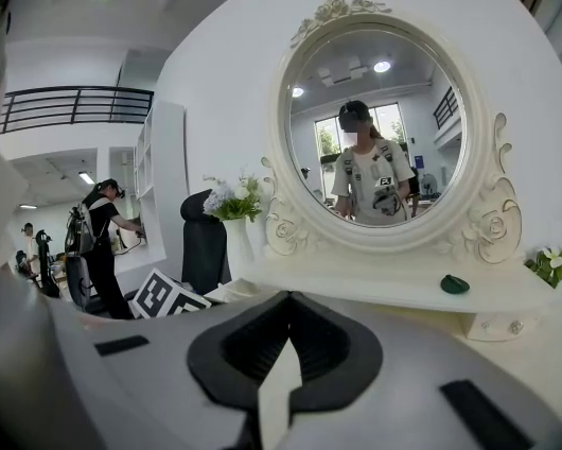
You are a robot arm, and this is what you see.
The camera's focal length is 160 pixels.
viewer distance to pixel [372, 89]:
10.8 in.
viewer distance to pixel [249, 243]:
20.7 in.
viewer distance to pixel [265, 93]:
16.0 in.
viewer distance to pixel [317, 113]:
14.5 in.
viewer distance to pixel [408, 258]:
11.1 in.
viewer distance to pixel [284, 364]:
9.6 in.
